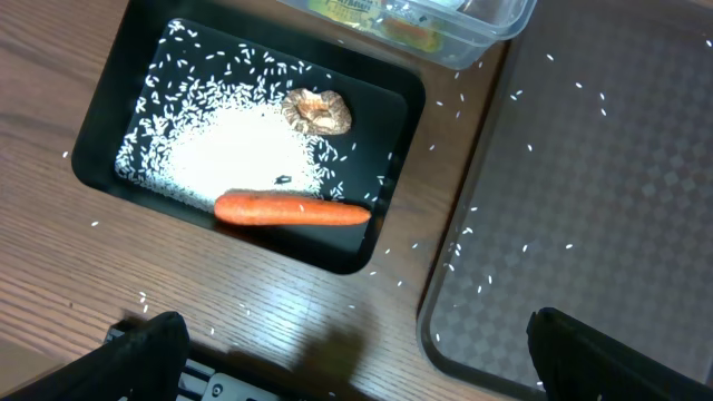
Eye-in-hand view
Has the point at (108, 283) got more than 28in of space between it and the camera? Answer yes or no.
No.
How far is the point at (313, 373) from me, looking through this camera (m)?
0.340m.
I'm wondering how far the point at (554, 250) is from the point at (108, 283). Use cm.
42.7cm.
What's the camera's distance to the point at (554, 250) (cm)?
34.4cm.
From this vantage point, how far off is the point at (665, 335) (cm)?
34.2cm.
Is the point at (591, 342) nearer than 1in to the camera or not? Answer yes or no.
No.
